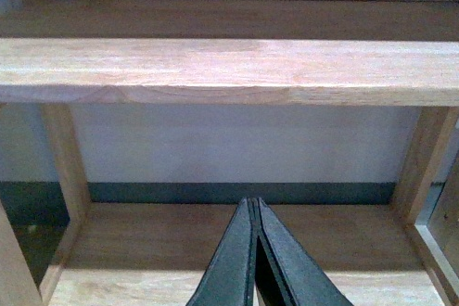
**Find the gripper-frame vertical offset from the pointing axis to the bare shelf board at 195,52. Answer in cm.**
down by 4.6 centimetres

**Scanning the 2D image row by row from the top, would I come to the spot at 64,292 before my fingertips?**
no

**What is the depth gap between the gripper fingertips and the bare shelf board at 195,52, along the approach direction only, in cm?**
around 27.2 centimetres

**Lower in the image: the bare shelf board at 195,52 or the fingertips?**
the fingertips

